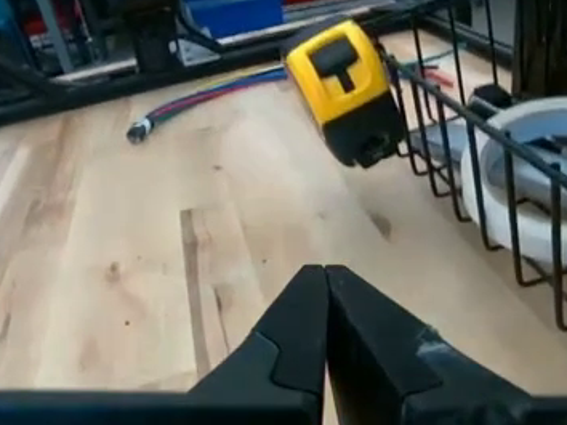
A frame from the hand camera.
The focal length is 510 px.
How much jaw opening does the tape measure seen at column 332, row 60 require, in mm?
Looks like 49 mm.
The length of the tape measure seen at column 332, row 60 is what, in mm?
Approximately 91 mm.
